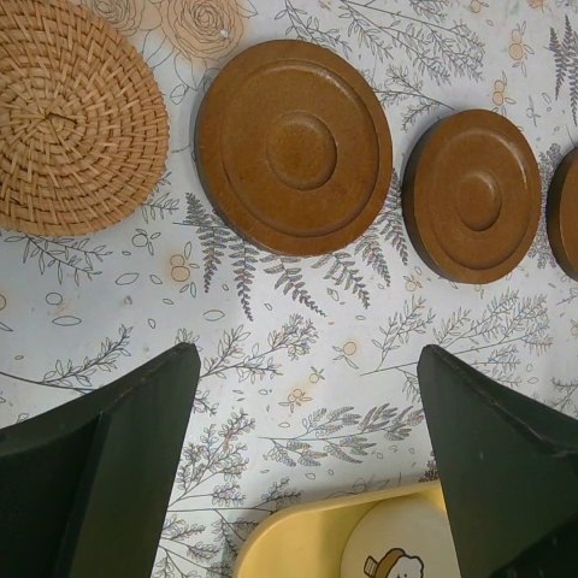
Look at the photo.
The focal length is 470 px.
- How far must the arm move sideways so the gripper is aligned with the woven coaster near (x=48, y=119) (centimetres)? A rough figure will do.
- left: 11 centimetres
- What distance is the yellow tray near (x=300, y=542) from the robot's fingertips (centimetres)? A rough figure will do.
- 17 centimetres
- Tell me the along-axis distance from the gripper's tips to the woven coaster near (x=48, y=119). In centimetres, please. A rough figure will do.
- 10 centimetres
